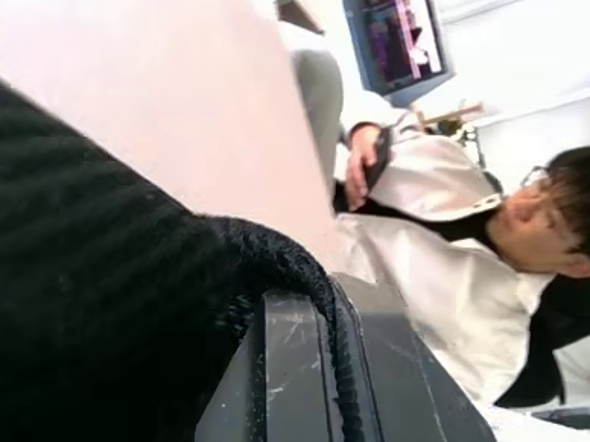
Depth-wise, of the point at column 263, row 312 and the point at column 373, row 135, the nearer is the point at column 263, row 312.
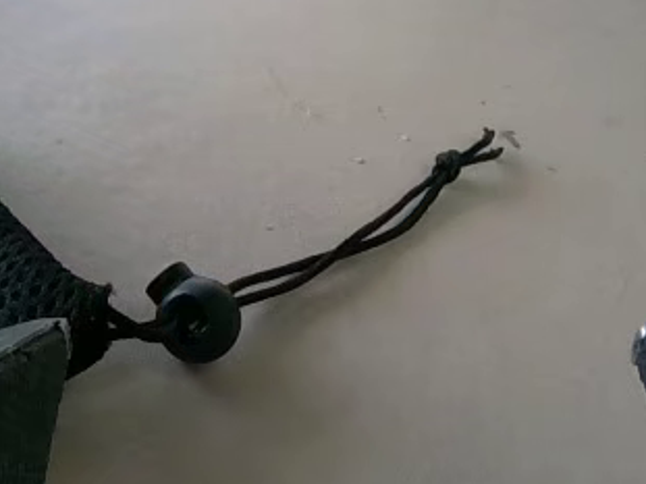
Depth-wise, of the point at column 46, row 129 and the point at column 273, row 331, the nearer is the point at column 273, row 331.
